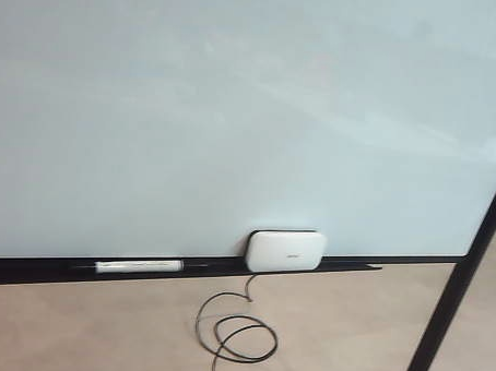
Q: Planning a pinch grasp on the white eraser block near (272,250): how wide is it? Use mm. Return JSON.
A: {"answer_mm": 62}
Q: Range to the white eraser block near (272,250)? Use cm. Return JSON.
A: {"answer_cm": 71.7}
